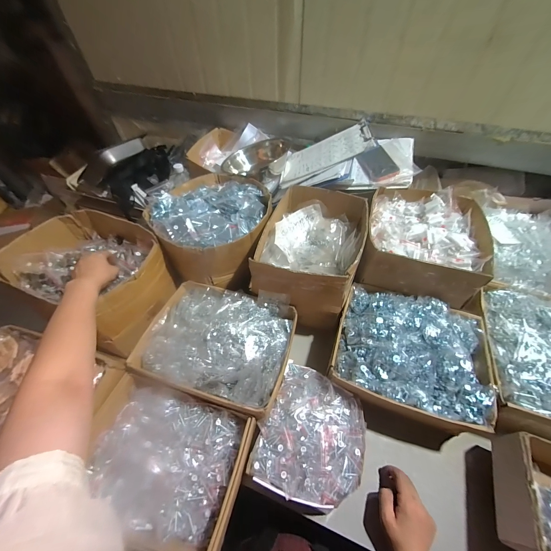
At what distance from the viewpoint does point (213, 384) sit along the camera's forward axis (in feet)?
1.626

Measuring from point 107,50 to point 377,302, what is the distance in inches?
55.13

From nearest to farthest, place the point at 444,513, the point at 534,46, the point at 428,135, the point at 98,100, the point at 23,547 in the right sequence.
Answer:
the point at 23,547, the point at 444,513, the point at 534,46, the point at 428,135, the point at 98,100

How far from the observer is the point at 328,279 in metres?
0.529

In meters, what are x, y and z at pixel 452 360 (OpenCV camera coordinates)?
(0.366, 0.175, 0.502)

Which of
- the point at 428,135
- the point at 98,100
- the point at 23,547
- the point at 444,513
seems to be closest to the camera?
the point at 23,547

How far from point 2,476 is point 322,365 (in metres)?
0.514

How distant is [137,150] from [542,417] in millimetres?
1503

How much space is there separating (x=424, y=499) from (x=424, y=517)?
0.089 metres

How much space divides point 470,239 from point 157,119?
127.6 cm

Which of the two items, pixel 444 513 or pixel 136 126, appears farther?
pixel 136 126

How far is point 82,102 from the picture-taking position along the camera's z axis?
1.826 metres

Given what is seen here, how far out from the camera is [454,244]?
585mm

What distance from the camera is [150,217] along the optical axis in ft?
2.210

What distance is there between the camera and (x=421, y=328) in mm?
543

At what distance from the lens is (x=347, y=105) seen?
0.803 metres

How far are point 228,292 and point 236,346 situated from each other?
0.155 meters

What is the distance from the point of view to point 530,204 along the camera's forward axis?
824mm

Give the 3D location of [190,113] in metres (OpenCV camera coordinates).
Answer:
(-0.358, -0.680, 1.017)

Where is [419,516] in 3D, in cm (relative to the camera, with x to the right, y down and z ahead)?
(24.2, 40.4, 40.7)

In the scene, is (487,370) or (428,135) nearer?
(487,370)

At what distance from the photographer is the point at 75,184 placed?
115.5cm
